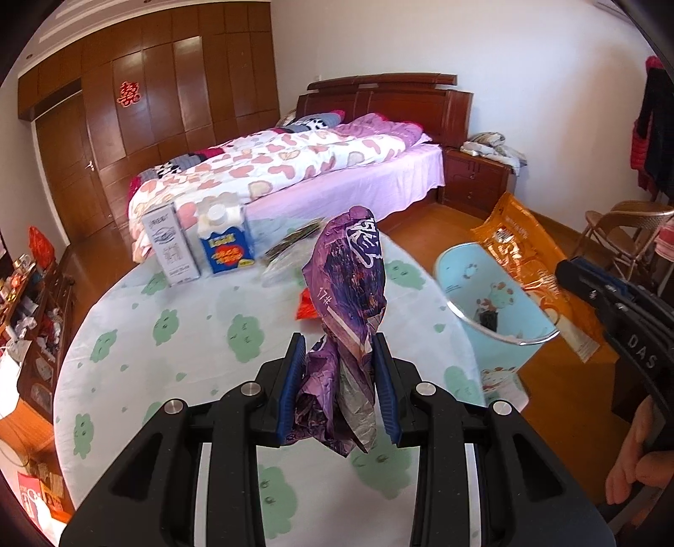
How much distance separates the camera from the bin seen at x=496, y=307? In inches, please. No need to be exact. 17 in
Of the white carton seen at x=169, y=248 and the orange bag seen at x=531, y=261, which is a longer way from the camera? the white carton
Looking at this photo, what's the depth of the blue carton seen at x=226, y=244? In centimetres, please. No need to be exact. 36 cm
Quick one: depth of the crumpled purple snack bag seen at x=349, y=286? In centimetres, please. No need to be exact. 12 cm
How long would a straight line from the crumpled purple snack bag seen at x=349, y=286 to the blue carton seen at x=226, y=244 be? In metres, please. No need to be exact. 0.30 m
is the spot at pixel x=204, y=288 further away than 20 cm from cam yep
